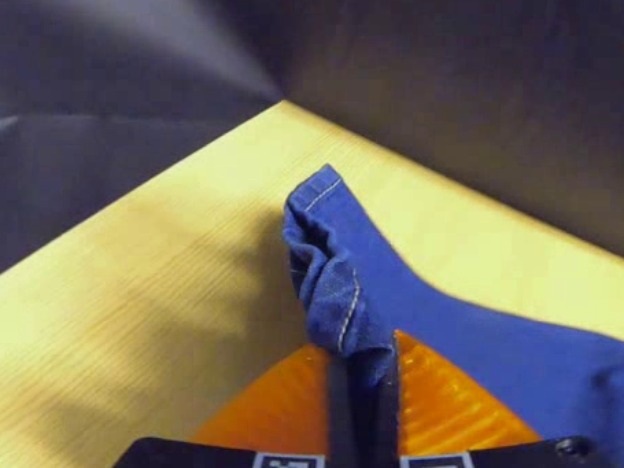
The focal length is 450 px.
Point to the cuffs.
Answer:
(328, 265)

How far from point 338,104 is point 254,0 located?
0.114 metres

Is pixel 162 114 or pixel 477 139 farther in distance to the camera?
pixel 162 114

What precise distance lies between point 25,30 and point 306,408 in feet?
1.353

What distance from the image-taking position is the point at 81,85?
14.15 inches

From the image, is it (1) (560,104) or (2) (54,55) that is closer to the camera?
(1) (560,104)

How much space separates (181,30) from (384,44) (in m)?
0.176

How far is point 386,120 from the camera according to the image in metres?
0.317

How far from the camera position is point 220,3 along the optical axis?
0.942 ft

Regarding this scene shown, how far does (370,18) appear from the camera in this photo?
244mm

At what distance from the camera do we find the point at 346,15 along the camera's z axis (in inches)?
9.89

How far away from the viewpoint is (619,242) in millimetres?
297

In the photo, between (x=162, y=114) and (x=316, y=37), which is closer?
(x=316, y=37)

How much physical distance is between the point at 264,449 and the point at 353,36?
27.3cm

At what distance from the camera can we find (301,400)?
10.7 cm

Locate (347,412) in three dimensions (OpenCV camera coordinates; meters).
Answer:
(0.007, 0.051, 0.100)

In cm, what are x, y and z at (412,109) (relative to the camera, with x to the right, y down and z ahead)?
(7.1, -10.0, 29.5)

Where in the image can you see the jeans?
[589, 387]

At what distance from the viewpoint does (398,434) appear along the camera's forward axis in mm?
91
